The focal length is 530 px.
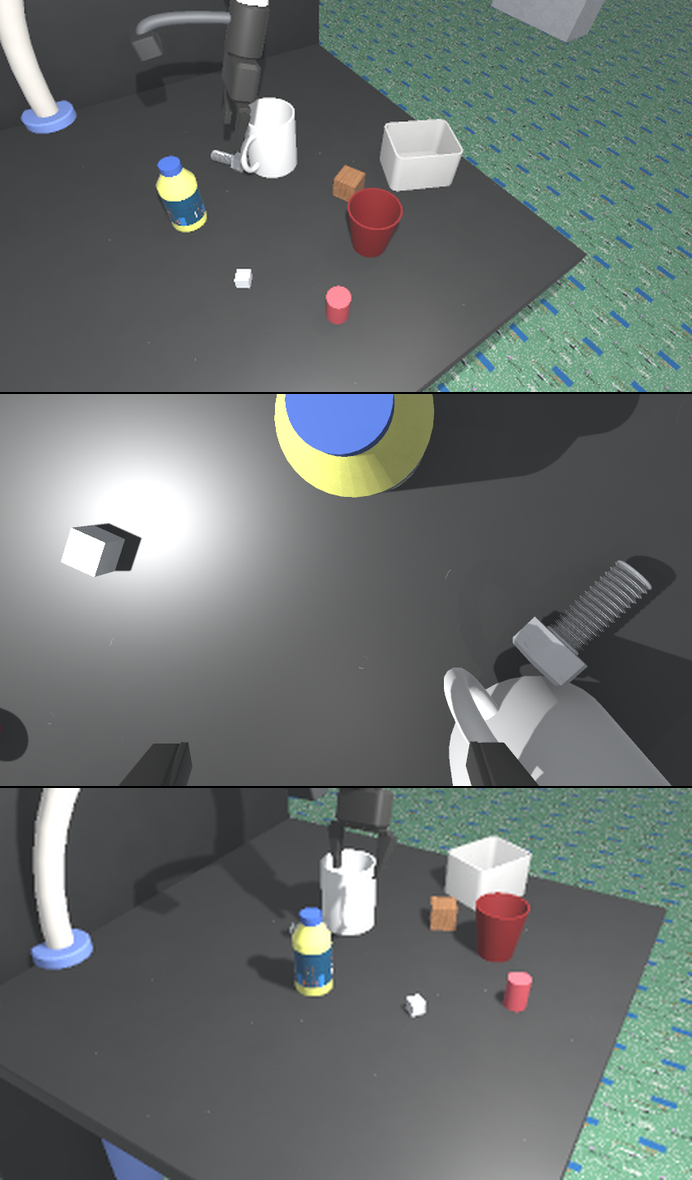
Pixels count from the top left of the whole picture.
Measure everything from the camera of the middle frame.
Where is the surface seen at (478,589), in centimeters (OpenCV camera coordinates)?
(6.8, 0.0, 27.4)

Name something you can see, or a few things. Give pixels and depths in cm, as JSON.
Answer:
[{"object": "bolt", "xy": [575, 628], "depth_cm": 25.1}, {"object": "bottle", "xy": [353, 436], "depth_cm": 14.7}, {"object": "cube", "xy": [92, 550], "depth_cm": 27.4}]

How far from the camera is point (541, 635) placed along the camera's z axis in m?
0.25

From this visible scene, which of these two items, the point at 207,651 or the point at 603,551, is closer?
the point at 603,551

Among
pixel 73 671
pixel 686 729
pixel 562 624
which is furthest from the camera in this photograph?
pixel 73 671

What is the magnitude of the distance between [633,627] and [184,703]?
24.6 centimetres

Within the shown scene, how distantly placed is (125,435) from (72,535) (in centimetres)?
5.9

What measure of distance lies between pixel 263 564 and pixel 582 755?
17.6 centimetres

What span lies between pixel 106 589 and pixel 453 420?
0.21m

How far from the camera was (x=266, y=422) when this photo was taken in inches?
10.67

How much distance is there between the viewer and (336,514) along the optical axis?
0.28 meters

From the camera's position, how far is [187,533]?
0.29 meters

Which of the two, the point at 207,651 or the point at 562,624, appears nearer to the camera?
the point at 562,624

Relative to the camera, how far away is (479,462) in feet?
0.86

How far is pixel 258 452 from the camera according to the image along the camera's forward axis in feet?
0.90

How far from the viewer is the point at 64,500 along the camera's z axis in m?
0.29

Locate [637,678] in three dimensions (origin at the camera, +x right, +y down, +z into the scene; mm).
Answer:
(150, 46, 273)

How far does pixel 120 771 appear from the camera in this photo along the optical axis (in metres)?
0.32
